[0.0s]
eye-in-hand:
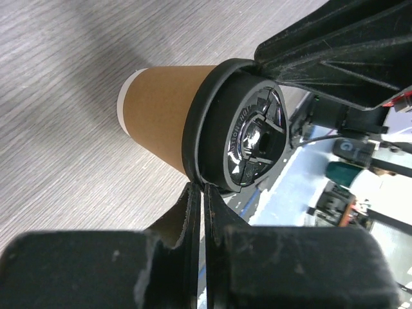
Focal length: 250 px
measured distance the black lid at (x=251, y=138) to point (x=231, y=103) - 3.0 centimeters
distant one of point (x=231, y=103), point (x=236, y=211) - Point (x=236, y=211)
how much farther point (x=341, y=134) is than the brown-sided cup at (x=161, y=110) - 34.1 centimeters
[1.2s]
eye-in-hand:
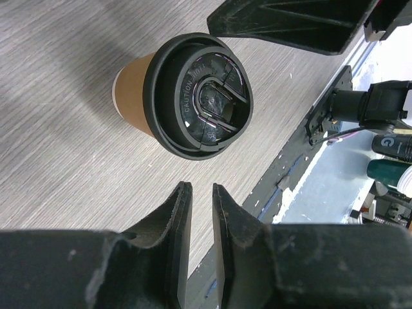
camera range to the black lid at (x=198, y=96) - 16.5 centimeters
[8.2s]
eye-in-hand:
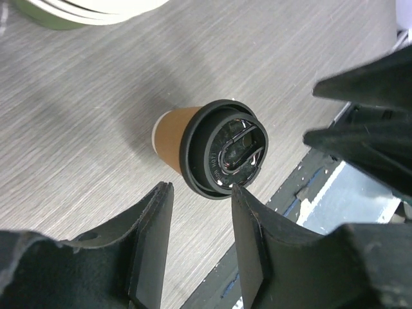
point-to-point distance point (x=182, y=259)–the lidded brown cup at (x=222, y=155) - 20.2 centimeters
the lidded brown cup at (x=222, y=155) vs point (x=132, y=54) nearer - The lidded brown cup at (x=222, y=155)
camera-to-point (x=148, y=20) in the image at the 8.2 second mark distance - 24.7 centimeters
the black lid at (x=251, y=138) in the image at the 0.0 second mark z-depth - 14.9 centimeters
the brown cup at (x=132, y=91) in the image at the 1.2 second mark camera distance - 18.1 centimeters
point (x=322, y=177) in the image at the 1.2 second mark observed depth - 59.7 centimeters
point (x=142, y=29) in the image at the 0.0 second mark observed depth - 18.8 centimeters
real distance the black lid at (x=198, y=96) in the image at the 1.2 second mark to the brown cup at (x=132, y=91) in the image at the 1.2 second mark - 5.1 centimeters
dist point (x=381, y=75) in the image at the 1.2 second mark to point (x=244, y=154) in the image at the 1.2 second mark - 60.8 centimeters
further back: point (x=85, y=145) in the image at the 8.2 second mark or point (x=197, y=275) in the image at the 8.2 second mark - Point (x=197, y=275) in the image at the 8.2 second mark
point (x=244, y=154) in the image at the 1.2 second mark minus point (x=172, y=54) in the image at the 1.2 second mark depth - 22.0 centimeters
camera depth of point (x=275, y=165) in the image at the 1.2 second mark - 44.3 centimeters
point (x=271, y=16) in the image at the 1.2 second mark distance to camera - 14.1 centimeters
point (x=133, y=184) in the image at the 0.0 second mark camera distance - 22.9 centimeters
